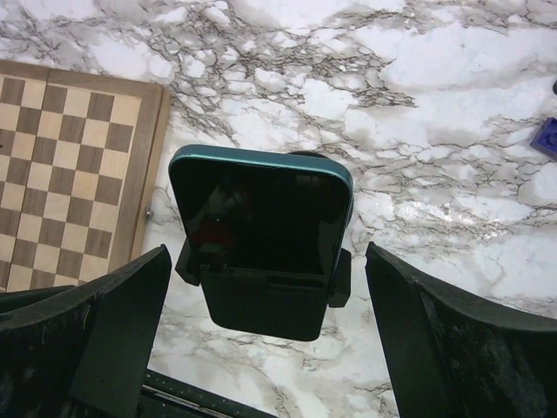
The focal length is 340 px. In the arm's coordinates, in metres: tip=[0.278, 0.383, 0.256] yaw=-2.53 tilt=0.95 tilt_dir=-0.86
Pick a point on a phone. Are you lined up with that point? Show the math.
Phone: pixel (265, 215)
Where the gripper would land, going straight down: (269, 255)
Error right in the image ≈ 0.001 m
Error up in the image ≈ 0.017 m
Image right, in the arm's axes = (cos(yaw), sin(yaw)) = (cos(-2.53), sin(-2.53)) = (-0.819, -0.574)
Image up, in the arm's axes = (-sin(yaw), cos(yaw)) = (0.574, -0.819)
Move = error right × image right + error up × image up = 0.001 × (-0.819, -0.574) + 0.017 × (0.574, -0.819) = (0.009, -0.014) m
New position = tip + move = (0.278, 0.383) + (0.009, -0.014) = (0.287, 0.369) m
Length of the move = √(0.009² + (-0.014)²) = 0.017 m
Lined up (within 0.02 m)? 0.017 < 0.02, so yes
